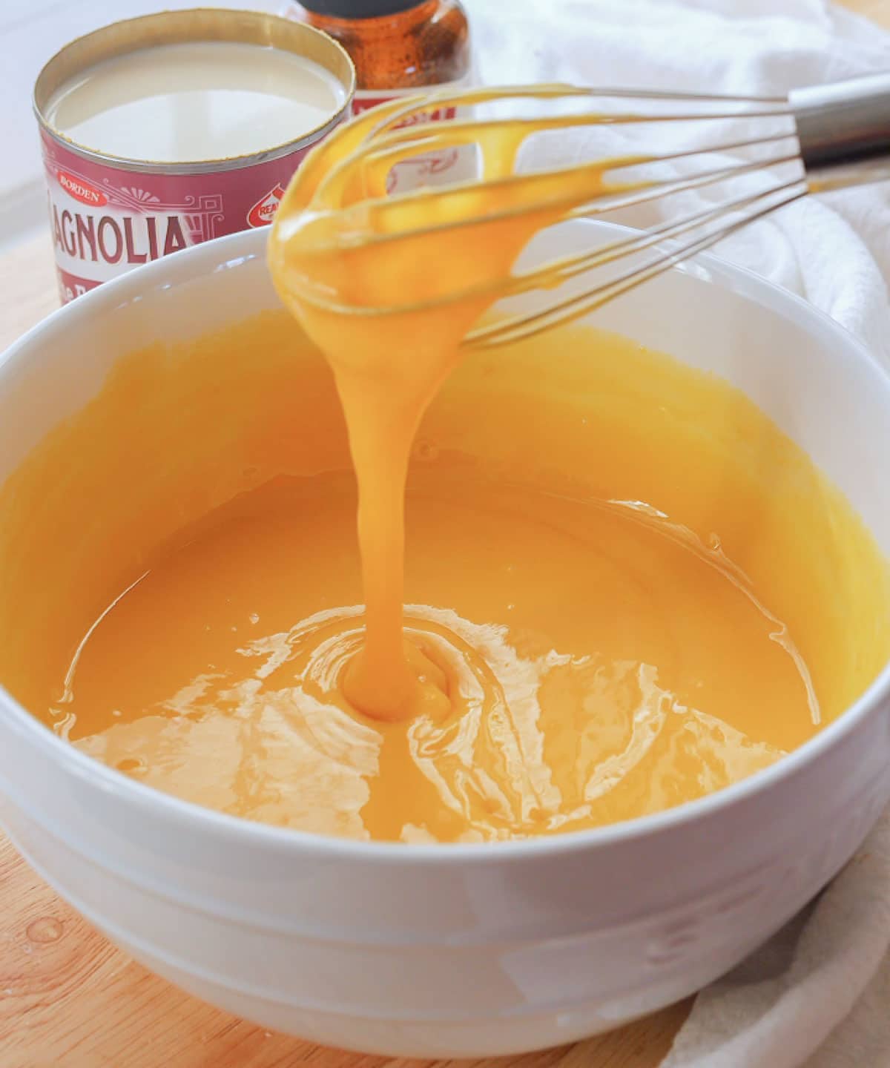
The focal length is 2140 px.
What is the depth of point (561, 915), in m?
0.35
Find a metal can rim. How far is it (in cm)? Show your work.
Pixel: (179, 33)
Edge pixels: (35, 84), (353, 65)
Apparent size = √((353 - 35)² + (84 - 65)²) = 319 px
Actual size ≈ 7.5 cm
Depth = focal length · actual size / apparent size = 2140 · 7.5 / 319 = 50.3 cm
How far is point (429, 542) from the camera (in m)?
0.51
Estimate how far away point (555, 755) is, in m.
0.46
